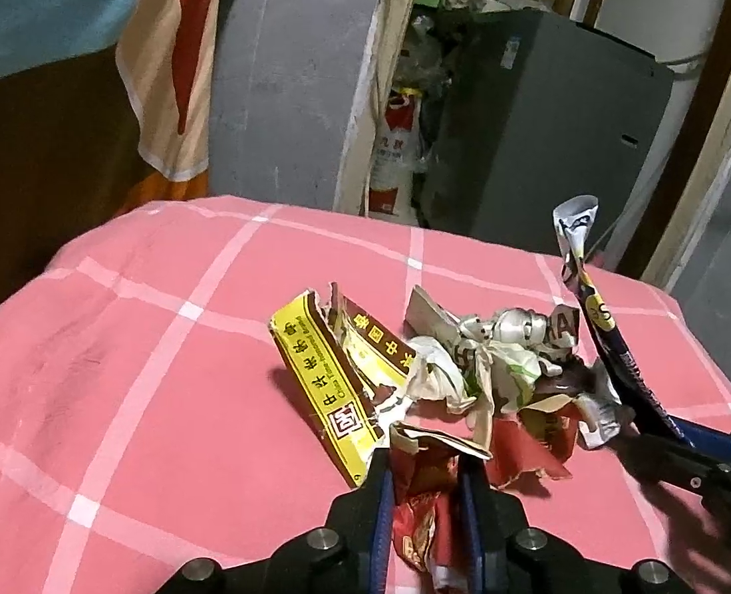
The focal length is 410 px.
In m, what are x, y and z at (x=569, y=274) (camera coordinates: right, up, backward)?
(0.077, 0.010, -0.142)

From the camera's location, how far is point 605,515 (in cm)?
12.2

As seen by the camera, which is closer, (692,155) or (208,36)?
(208,36)

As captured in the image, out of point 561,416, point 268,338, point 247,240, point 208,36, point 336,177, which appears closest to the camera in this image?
point 561,416

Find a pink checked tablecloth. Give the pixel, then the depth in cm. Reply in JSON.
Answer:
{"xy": [121, 407], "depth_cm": 12.5}

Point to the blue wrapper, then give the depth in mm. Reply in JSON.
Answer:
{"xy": [593, 307], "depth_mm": 137}

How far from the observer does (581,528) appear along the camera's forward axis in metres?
0.12

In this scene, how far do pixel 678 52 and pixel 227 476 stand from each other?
1.44 meters

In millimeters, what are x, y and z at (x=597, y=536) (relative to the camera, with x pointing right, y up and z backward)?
(85, -88, -114)

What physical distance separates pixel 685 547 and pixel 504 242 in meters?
1.07

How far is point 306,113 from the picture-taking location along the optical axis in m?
0.57

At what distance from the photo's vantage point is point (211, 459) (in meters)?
0.12

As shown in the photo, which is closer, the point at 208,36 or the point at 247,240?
the point at 247,240

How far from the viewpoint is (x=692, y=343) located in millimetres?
225

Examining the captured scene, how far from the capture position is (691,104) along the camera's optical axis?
2.062 feet

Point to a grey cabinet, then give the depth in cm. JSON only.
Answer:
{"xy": [540, 121], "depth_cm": 90.2}

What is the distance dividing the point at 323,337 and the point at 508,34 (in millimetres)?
1111

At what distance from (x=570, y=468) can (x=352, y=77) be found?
57.3 centimetres

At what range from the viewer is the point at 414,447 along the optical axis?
0.10 meters

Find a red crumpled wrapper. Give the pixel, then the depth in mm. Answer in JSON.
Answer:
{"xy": [420, 520], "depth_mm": 101}

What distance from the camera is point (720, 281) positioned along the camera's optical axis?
676mm
